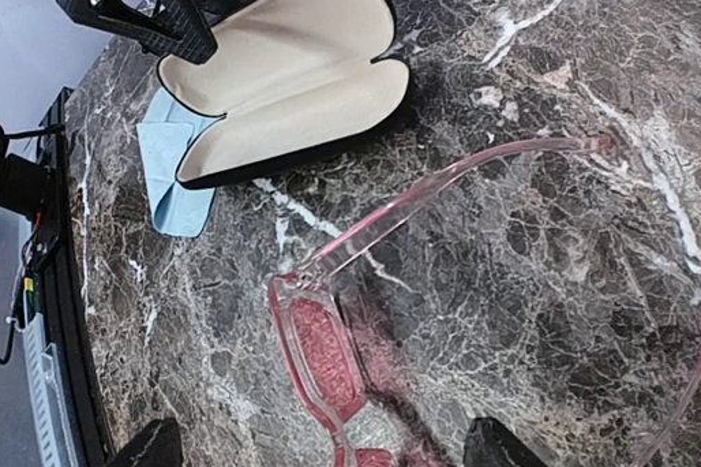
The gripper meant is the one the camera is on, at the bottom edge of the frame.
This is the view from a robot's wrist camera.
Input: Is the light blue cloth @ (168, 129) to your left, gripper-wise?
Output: yes
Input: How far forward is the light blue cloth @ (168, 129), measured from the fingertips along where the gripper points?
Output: 296 millimeters along the approach axis.
